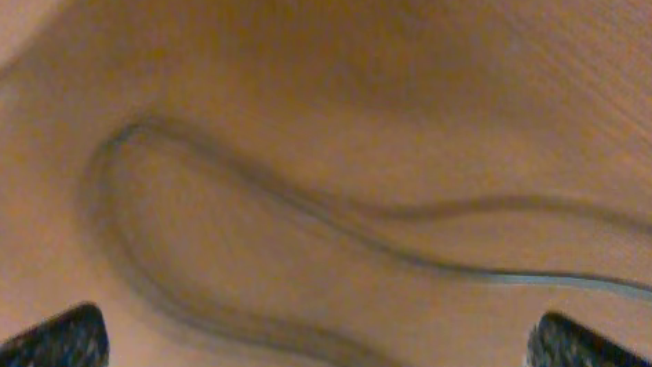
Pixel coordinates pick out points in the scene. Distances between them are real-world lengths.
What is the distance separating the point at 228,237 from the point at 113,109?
0.081 m

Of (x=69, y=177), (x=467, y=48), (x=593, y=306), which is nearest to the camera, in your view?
(x=593, y=306)

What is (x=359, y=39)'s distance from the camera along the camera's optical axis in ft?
0.605

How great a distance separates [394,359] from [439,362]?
0.052 feet

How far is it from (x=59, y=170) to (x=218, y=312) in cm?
9.9

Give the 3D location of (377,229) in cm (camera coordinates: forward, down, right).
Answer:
(17.2, 1.8, 2.0)

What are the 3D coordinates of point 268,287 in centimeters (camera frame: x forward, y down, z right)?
(17.7, 4.1, -2.3)

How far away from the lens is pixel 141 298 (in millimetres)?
186

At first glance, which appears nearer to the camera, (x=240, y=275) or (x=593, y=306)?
(x=593, y=306)

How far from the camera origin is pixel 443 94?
17.5 cm

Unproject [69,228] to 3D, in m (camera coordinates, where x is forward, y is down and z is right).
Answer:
(0.197, 0.020, -0.113)

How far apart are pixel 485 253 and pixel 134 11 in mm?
187

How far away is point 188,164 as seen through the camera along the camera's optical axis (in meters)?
0.190

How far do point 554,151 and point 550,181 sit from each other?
1.2 centimetres

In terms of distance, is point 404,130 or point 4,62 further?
point 4,62

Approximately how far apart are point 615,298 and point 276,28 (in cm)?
16.7

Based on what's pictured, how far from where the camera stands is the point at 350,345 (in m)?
0.168

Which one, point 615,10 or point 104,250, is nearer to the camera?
point 615,10

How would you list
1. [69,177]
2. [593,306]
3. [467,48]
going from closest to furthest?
[593,306]
[467,48]
[69,177]

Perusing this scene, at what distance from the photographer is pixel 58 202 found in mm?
200

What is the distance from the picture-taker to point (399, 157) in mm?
174

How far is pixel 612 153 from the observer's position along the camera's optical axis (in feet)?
0.528

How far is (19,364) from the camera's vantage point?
0.225 feet
